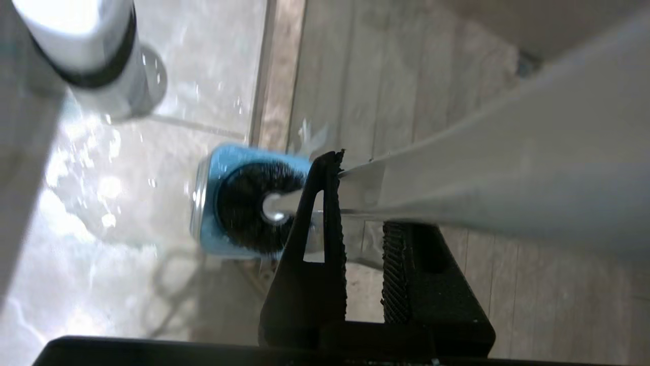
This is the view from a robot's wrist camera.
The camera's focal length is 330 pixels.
1. Along the viewing direction, how far away is point 321,108?
It's roughly 19.5 inches from the lens.
2. How far from point 258,143 is point 160,315?
Best guess: 10.1 inches.
3. Quick one: depth of point 22,194?
That's 14.0 inches.
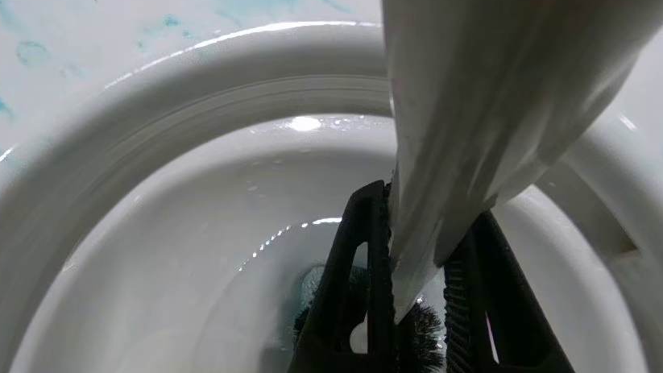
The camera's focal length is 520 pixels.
4. Along the viewing direction, how far away is the toilet bowl at pixel 89,137?
It's roughly 7.3 inches from the lens.
5. How far from point 120,174 is point 176,205?
Best guess: 1.5 inches.
6. Quick one: depth of point 114,37?
That's 7.0 inches.
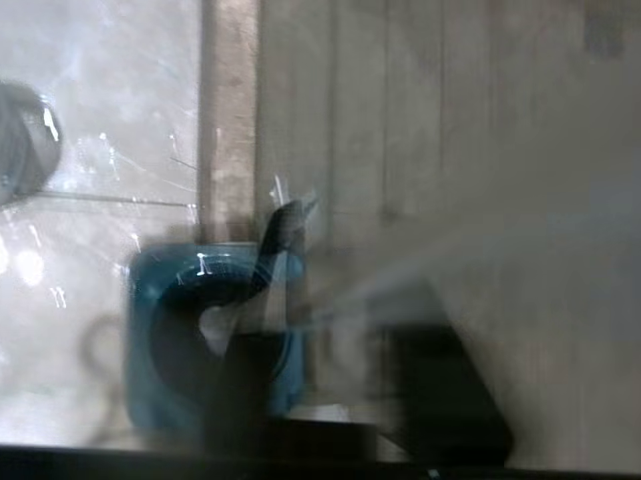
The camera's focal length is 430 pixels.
7. Along the viewing direction, how far away is point 575,85?
It's roughly 26.3 inches from the lens.
8. How far from point 173,209 is the blue holder at pixel 210,333?
Best guess: 7.2 inches.
9. Quick one: depth of the blue holder at pixel 210,333?
That's 9.7 inches.
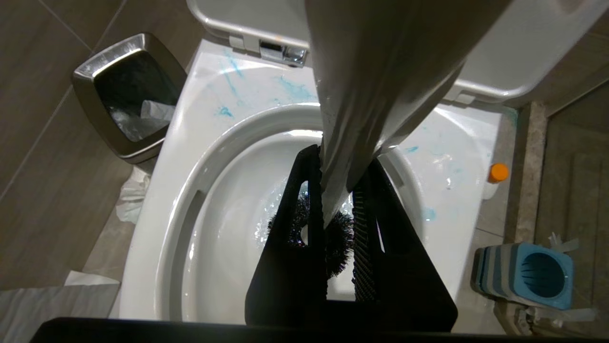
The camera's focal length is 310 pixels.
10. Along the viewing direction, how far away is point 240,89?
It's roughly 15.6 inches from the lens.
11. How far from the toilet bowl at pixel 157,209 is point 167,55?
Best guess: 13.5 inches.
12. Quick one: depth of point 298,109?
That's 15.5 inches.
